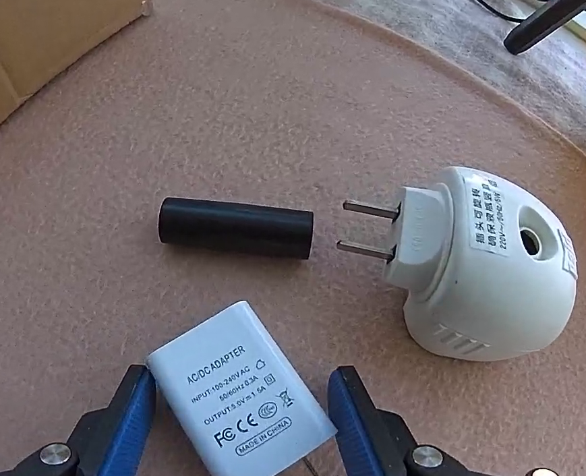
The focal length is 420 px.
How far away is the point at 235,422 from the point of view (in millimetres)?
100

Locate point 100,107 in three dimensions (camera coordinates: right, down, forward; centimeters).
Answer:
(-8.9, -6.4, 17.6)

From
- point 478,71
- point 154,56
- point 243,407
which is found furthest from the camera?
point 478,71

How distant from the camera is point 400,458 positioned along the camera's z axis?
2.97 inches

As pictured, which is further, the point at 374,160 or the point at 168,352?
the point at 374,160

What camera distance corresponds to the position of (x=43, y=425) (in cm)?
11.0

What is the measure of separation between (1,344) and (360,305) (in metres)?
0.132

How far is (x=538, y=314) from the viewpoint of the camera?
0.338 feet

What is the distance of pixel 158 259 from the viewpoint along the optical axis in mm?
143

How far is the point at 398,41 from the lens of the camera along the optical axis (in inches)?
8.64

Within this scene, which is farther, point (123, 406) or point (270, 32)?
point (270, 32)

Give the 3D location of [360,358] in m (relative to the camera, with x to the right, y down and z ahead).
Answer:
(0.023, 0.040, 0.134)

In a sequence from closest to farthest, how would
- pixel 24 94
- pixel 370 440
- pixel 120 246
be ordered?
pixel 370 440
pixel 120 246
pixel 24 94

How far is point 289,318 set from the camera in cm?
13.8

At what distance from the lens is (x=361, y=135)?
18.0 cm

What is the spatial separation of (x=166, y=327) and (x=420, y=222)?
0.285 feet

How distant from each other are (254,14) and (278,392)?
208 mm

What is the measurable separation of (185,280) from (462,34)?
0.238 metres

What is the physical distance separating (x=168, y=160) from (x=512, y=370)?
0.159 meters

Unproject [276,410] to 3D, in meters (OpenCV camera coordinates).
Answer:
(-0.004, 0.045, 0.102)

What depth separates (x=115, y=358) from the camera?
0.125 meters

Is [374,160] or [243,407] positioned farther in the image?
[374,160]

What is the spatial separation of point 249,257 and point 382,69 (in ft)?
0.422
